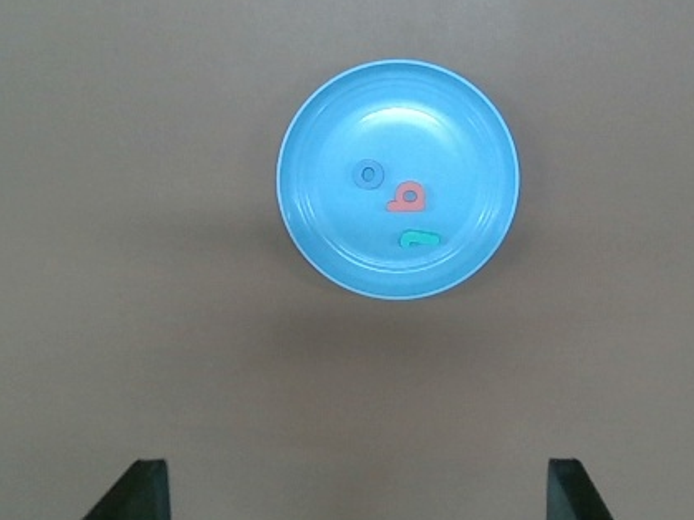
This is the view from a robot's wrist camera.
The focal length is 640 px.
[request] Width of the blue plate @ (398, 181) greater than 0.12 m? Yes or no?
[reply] yes
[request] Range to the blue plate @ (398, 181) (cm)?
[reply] 54.3 cm
